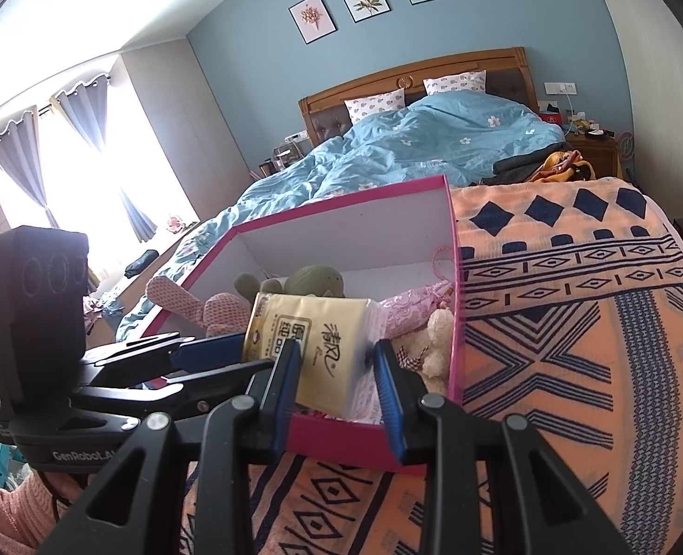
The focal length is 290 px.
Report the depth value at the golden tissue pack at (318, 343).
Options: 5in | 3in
5in

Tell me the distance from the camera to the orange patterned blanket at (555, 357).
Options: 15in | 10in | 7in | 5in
7in

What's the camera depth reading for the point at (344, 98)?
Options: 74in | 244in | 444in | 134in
74in

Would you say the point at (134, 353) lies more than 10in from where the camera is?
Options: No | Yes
No

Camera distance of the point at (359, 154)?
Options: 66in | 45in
45in

